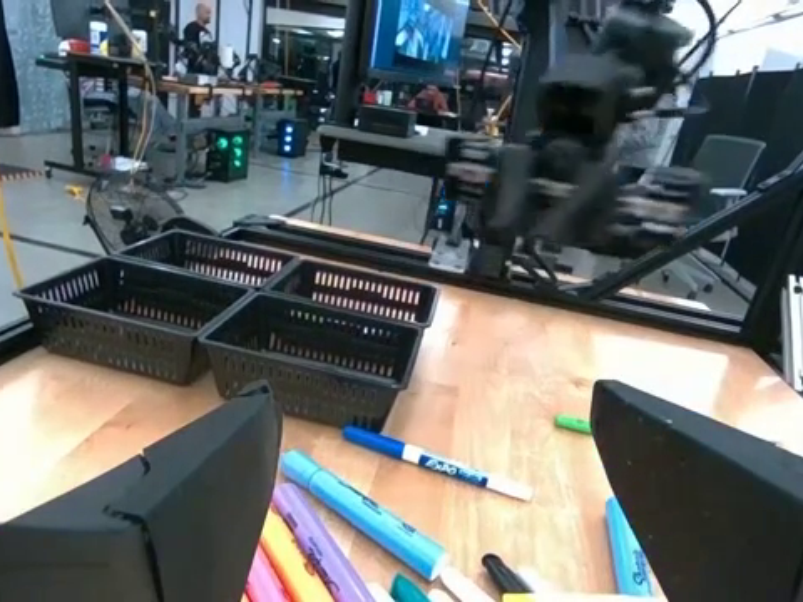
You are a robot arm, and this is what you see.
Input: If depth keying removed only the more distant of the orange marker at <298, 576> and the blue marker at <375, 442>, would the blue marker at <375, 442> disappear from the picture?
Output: Yes.
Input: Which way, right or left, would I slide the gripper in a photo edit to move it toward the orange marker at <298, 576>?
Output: Left.
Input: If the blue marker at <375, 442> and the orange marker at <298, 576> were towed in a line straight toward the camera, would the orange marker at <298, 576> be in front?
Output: Yes.
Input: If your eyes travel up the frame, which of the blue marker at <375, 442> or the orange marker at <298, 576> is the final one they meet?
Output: The blue marker.
